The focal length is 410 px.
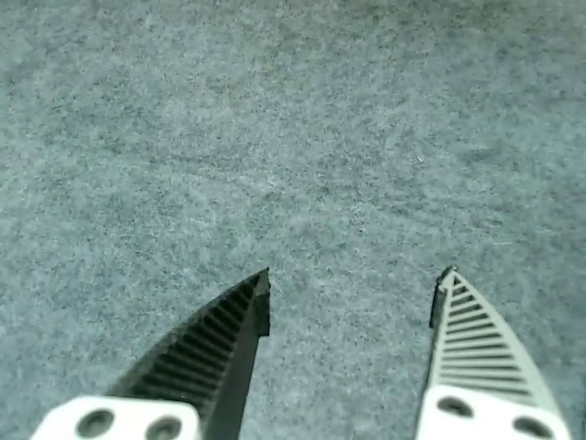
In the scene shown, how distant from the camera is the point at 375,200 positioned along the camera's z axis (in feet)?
0.599

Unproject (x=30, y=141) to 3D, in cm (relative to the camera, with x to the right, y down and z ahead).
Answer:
(-13.2, -4.0, 21.0)

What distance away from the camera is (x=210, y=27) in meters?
0.223

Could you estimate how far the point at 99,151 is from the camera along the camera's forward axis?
0.671 feet

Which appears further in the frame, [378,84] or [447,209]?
[378,84]

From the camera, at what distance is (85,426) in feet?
0.238

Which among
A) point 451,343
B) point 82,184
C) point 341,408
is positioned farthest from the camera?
point 82,184

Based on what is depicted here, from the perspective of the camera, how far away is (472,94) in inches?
7.66

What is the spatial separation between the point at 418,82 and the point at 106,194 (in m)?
0.158

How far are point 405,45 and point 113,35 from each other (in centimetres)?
15.6

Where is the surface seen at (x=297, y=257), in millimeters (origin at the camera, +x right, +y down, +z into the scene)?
(2, 16, 178)

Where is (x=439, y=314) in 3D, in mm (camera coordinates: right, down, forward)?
(38, 25, 108)

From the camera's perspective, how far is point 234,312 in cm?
11.0

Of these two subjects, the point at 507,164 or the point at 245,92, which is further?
the point at 245,92

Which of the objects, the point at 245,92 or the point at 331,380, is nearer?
the point at 331,380

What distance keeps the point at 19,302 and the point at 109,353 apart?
5.0cm

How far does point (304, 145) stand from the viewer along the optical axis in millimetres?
195

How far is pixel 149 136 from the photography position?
204 mm

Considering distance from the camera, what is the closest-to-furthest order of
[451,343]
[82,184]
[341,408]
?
1. [451,343]
2. [341,408]
3. [82,184]

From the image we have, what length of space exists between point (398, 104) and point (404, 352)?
112 millimetres

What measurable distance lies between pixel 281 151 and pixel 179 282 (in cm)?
7.5

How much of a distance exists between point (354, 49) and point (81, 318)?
180mm

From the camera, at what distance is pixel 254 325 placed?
0.383ft
